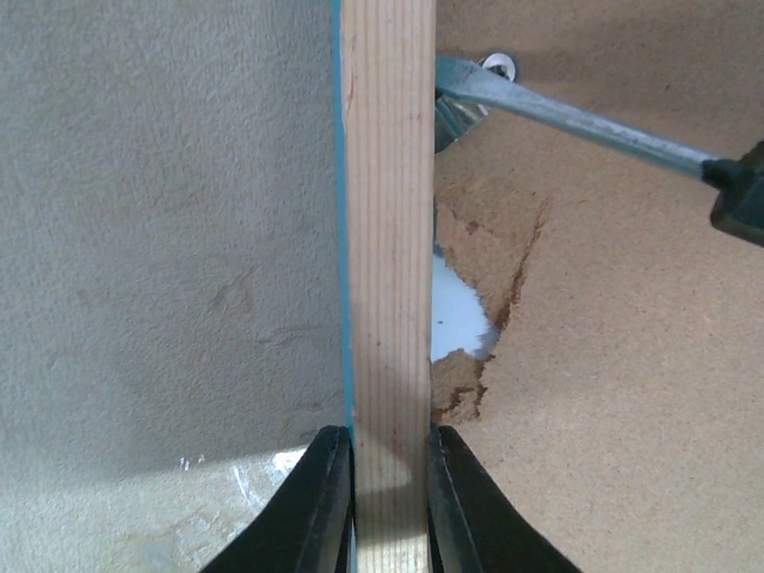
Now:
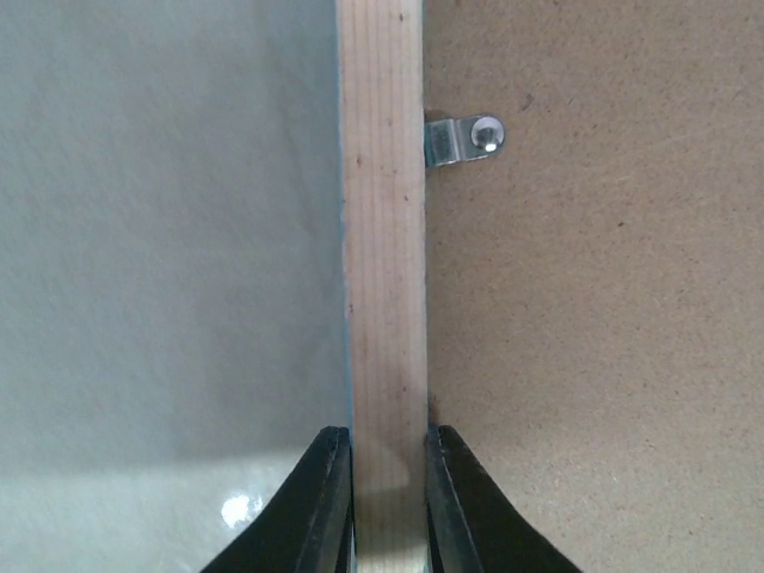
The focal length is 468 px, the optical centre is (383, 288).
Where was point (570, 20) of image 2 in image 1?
out of view
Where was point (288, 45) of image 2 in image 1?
out of view
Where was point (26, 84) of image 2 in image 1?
out of view
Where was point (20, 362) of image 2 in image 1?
out of view
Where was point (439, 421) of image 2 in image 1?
on the gripper
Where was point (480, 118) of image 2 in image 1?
moved
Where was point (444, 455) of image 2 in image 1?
on the gripper
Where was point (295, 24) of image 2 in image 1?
out of view
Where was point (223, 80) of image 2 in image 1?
out of view
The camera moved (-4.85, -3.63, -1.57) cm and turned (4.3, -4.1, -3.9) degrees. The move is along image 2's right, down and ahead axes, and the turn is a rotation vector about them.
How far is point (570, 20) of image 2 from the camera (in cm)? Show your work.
In image 1: out of view, so can't triangulate
Depth ≈ 8.7 cm
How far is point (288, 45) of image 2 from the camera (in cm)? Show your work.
In image 1: out of view, so can't triangulate
Depth ≈ 9.1 cm
